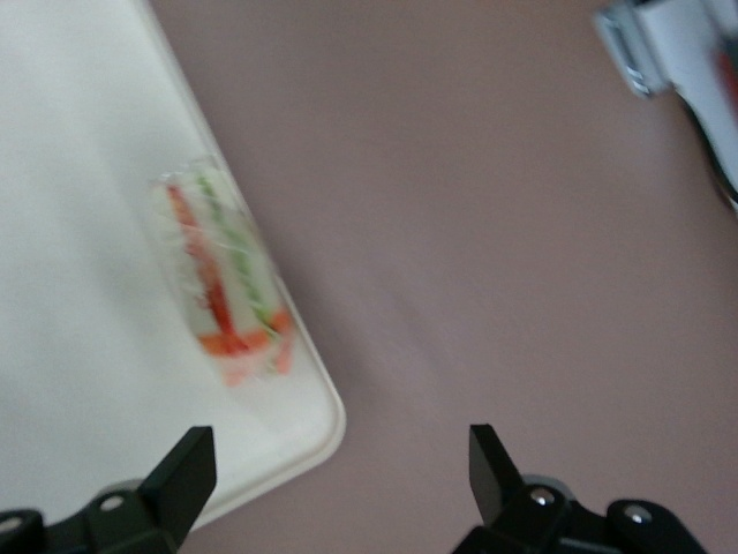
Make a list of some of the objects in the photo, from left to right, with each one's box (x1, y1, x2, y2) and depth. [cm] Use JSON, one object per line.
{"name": "white plastic tray", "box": [0, 0, 345, 524], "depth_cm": 29.9}
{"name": "clear plastic food package", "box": [151, 158, 293, 387], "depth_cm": 25.0}

